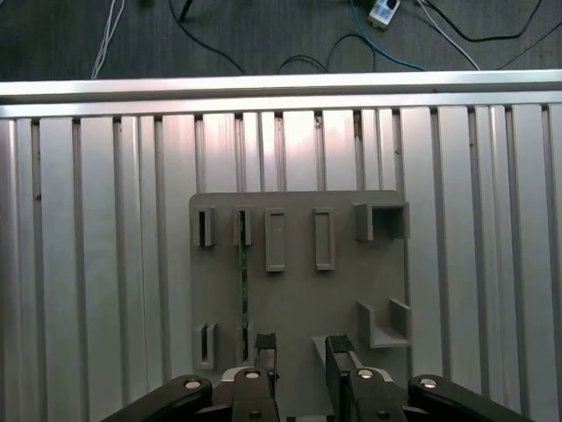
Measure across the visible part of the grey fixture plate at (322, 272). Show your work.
Actual size: about 20.6 cm
Edges: (192, 306), (405, 302)
Size in the image = sqrt((405 - 192)^2 + (306 - 302)^2) = 213 px
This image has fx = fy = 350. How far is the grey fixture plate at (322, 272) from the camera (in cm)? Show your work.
Depth = focal length * actual size / size in the image = 350 * 20.6 / 213 = 33.8 cm
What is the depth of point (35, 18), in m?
1.183
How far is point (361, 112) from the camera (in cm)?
35.1
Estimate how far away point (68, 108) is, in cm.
33.8
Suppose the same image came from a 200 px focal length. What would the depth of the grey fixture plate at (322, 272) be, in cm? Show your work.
Depth = focal length * actual size / size in the image = 200 * 20.6 / 213 = 19.3 cm
